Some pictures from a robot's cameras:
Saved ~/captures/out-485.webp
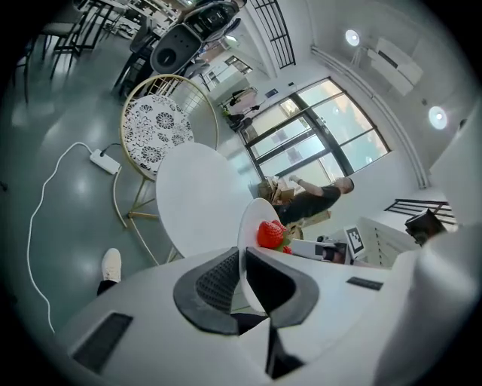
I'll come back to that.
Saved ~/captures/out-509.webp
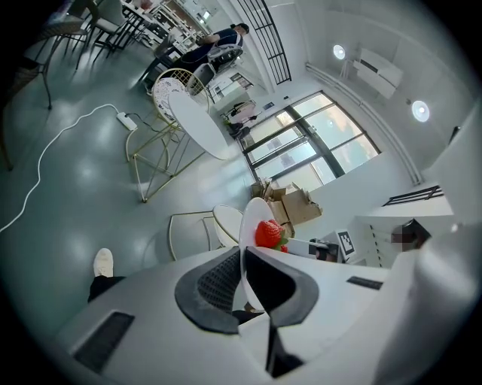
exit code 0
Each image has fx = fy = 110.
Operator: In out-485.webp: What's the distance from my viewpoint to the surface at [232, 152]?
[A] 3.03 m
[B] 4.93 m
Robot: A
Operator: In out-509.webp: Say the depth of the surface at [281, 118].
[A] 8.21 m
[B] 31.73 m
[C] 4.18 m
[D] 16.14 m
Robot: C
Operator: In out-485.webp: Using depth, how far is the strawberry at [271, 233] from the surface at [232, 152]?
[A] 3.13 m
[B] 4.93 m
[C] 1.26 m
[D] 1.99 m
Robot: A
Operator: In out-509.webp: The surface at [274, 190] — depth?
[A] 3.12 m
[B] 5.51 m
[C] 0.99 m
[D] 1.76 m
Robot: A
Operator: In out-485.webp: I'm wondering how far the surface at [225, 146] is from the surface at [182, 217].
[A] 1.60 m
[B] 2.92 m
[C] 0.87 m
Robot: B
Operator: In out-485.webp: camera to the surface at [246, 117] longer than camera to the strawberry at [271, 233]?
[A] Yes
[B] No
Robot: A
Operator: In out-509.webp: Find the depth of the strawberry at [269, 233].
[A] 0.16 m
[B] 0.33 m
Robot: A
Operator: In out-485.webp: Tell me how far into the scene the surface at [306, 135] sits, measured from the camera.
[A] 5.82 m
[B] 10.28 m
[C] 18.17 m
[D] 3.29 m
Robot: D
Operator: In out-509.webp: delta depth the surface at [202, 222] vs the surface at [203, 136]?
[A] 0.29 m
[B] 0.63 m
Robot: B
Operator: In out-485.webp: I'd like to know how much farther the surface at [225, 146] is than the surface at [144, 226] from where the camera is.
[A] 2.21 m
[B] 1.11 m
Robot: A
